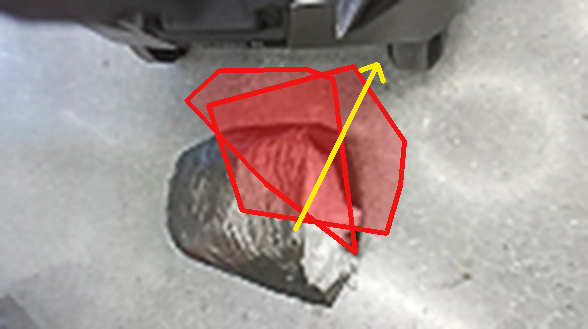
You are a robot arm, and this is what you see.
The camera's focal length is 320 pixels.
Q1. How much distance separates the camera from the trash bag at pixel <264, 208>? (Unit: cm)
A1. approx. 47.9 cm

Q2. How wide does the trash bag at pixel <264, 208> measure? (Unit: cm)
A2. approx. 33.2 cm

